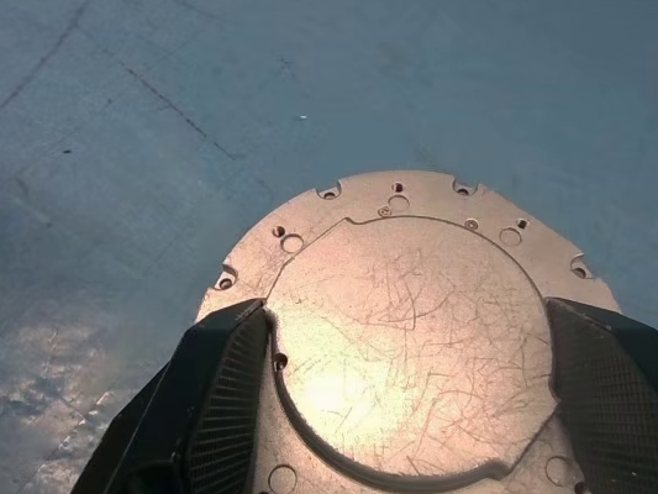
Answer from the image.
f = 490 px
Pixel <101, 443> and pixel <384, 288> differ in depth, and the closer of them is pixel <101, 443>.
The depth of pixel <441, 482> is 3.2 inches.
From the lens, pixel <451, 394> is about 3.5 inches away.
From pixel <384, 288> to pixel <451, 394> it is 1.0 inches.
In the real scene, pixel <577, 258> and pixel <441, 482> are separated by 2.4 inches, point to point.
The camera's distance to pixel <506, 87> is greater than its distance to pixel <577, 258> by 3.6 inches.
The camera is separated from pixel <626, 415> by 2.7 inches.
